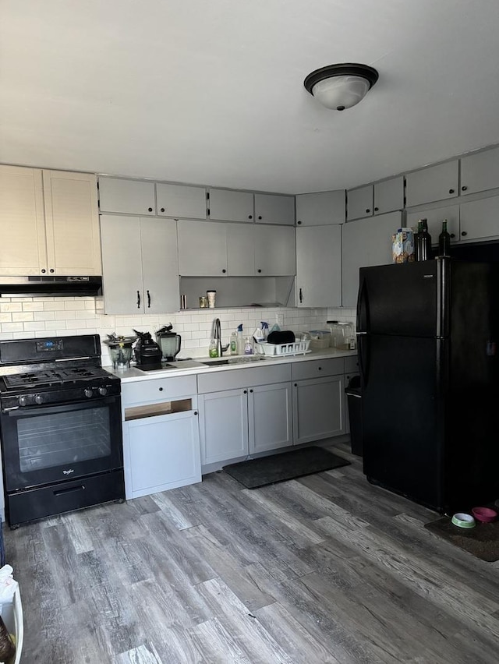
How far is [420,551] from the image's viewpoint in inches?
104

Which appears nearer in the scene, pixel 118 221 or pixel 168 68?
pixel 168 68

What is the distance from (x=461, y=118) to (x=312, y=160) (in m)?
1.06

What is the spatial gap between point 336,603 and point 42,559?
5.41 feet

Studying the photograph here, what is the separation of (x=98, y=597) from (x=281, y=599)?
0.91 meters

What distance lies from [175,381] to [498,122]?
108 inches

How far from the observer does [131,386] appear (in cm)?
339

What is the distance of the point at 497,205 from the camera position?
10.6 feet

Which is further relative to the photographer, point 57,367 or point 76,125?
point 57,367

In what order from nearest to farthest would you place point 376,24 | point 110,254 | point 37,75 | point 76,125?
point 376,24 → point 37,75 → point 76,125 → point 110,254

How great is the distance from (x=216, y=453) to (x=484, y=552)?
2.02 metres

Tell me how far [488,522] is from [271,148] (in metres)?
2.78

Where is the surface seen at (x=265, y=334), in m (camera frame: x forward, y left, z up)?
(4.68, -0.16, -0.03)

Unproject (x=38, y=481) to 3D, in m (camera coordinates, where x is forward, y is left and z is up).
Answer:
(3.05, 1.38, -0.98)

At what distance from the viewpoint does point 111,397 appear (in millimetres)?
3268

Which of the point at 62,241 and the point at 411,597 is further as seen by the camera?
the point at 62,241

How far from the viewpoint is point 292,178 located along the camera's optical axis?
12.9ft

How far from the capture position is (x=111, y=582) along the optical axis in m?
2.42

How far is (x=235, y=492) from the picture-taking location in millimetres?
3485

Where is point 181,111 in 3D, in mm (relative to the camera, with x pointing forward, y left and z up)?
(2470, 363, 1177)

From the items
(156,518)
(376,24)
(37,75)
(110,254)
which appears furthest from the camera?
(110,254)

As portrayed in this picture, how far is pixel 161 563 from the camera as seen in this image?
8.53 feet

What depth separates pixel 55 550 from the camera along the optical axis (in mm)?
2735
